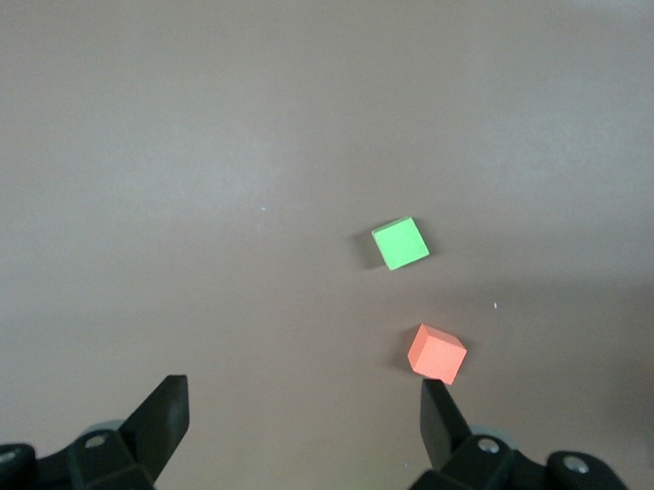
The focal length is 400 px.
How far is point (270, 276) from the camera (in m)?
0.64
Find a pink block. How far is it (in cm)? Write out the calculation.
Pixel: (436, 352)
Opposite edges: (412, 344), (460, 365)
Apparent span = sqrt((460 - 412)^2 + (365 - 344)^2) = 52 px
Actual span: about 7.8 cm
Depth = focal length * actual span / apparent span = 400 * 7.8 / 52 = 60.0 cm
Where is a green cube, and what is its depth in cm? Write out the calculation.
Pixel: (399, 239)
Opposite edges: (391, 223), (409, 263)
Apparent span = sqrt((409 - 391)^2 + (263 - 223)^2) = 44 px
Actual span: about 6.4 cm
Depth = focal length * actual span / apparent span = 400 * 6.4 / 44 = 58.2 cm
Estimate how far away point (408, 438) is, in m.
0.67
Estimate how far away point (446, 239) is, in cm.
62.5
